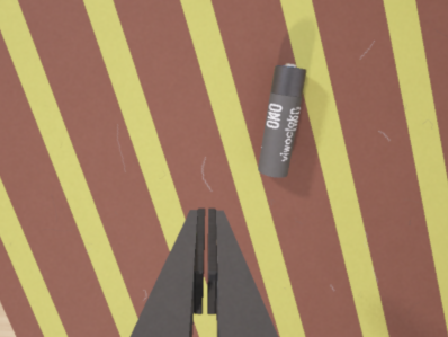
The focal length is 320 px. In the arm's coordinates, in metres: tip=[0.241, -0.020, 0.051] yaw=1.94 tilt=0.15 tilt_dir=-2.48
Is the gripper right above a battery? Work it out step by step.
Battery: at (281, 120)
Where the gripper would land: (213, 160)
Error right in the image ≈ 0.031 m
Error up in the image ≈ 0.024 m
Image right, in the arm's axes = (cos(yaw), sin(yaw)) = (cos(1.94), sin(1.94)) = (-0.361, 0.933)
Image up, in the arm's axes = (-sin(yaw), cos(yaw)) = (-0.933, -0.361)
Move = error right × image right + error up × image up = 0.031 × (-0.361, 0.933) + 0.024 × (-0.933, -0.361) = (-0.034, 0.020) m
New position = tip + move = (0.241, -0.020) + (-0.034, 0.020) = (0.207, 0.000) m
Length of the move = √((-0.034)² + 0.020²) = 0.039 m
Lined up (within 0.02 m)? 0.039 ≥ 0.02, so no
